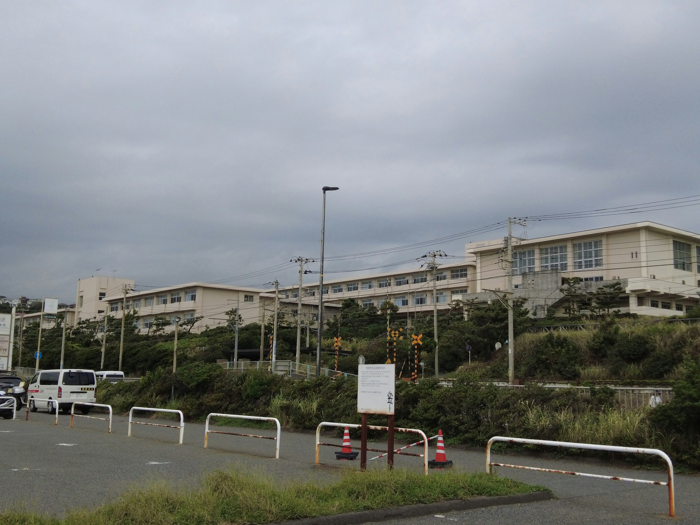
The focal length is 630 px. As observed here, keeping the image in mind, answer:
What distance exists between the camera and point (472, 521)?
7.60m

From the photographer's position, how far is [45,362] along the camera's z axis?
77.4m

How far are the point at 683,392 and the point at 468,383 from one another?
645 cm

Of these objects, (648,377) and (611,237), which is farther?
(611,237)

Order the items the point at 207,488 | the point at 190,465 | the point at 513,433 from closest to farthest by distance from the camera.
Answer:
1. the point at 207,488
2. the point at 190,465
3. the point at 513,433

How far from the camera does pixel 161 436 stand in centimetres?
1880

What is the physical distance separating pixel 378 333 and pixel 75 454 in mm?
62099

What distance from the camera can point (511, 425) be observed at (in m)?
15.8

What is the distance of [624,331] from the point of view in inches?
1590

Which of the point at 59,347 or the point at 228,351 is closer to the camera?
the point at 228,351

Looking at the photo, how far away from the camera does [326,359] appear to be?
57969mm

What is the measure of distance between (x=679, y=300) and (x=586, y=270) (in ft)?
30.2

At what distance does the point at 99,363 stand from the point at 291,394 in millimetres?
55723

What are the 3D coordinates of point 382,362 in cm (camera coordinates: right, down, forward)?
(285, 875, 5559)

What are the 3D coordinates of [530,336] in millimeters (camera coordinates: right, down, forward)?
(13098, 5413, 46094)

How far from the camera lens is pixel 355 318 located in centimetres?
7638

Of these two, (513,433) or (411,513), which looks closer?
(411,513)

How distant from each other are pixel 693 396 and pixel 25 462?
43.0 feet

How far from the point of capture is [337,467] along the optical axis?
12188 mm

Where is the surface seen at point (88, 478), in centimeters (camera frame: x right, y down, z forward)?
(-423, 350, 1025)

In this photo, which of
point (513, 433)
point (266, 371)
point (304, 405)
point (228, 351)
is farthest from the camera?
point (228, 351)

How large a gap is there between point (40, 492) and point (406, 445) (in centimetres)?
987

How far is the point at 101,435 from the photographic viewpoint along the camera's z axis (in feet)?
60.2
